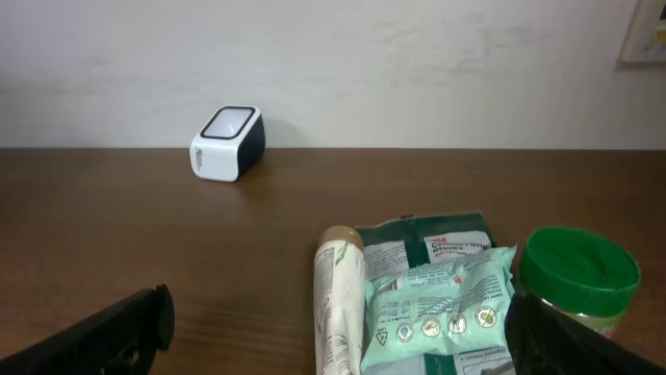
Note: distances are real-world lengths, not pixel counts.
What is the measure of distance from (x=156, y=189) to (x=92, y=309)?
0.24 m

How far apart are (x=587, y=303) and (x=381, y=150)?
0.43 meters

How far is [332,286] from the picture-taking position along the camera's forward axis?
0.26 m

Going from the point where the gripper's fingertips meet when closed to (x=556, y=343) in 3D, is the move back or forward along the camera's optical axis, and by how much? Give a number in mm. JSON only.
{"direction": "back", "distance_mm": 21}

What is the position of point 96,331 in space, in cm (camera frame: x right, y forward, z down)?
(-4.9, 7.0, 3.0)

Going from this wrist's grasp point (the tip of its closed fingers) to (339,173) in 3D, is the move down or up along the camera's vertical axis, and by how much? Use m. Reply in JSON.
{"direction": "up", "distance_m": 0.055}

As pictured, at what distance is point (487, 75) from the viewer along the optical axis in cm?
53.6

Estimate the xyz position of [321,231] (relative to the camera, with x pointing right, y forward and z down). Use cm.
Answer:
(-1.1, 41.0, 5.5)

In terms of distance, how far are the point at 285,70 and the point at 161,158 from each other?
28.9cm

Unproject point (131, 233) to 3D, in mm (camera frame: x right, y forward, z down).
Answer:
(-253, 429, 61)

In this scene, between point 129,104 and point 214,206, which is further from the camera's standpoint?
point 129,104

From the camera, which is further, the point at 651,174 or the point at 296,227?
the point at 651,174

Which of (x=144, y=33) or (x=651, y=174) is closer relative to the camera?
(x=651, y=174)

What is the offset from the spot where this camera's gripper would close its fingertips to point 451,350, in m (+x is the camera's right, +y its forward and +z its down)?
(0.079, 0.124, 0.072)

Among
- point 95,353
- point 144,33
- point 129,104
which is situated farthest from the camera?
point 129,104

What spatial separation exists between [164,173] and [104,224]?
0.487ft

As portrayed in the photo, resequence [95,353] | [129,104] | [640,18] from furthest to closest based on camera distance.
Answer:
[129,104] → [640,18] → [95,353]

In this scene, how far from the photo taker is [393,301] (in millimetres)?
258

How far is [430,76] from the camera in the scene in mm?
549

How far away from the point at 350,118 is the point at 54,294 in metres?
0.47

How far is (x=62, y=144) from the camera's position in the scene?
72.3 cm

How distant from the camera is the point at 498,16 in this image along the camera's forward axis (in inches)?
19.45

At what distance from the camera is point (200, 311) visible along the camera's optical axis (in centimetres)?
31.3

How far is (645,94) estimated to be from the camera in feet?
1.69

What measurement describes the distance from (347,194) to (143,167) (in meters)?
0.39

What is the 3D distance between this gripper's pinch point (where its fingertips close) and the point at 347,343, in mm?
147

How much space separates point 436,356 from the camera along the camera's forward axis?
0.22m
